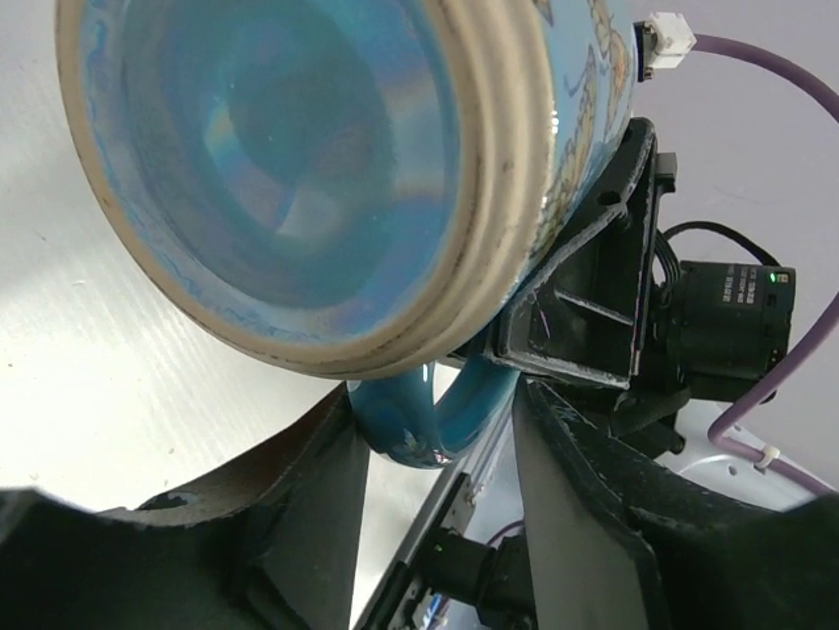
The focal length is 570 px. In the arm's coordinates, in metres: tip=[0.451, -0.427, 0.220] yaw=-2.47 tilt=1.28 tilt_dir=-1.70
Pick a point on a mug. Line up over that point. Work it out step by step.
Mug: at (343, 150)
Where the gripper would land: (15, 338)
Error right in the picture ≈ -0.057 m, ignoring height (the point only appears right of the landing spot because of the viewpoint)
Error up in the picture ≈ 0.052 m
Picture right, in the arm's axes = (cos(yaw), sin(yaw)) = (cos(-2.47), sin(-2.47)) = (-0.783, -0.622)
Picture up, in the arm's axes = (-sin(yaw), cos(yaw)) = (0.622, -0.783)
Move = error right * picture right + error up * picture up = -0.057 * (-0.783, -0.622) + 0.052 * (0.622, -0.783) = (0.077, -0.005) m
Goal = tip + move = (0.451, -0.427) + (0.077, -0.005) = (0.528, -0.432) m
Distance to move = sqrt(0.077^2 + (-0.005)^2) = 0.077 m
Lined up already (within 0.02 m)? 0.077 >= 0.02, so no
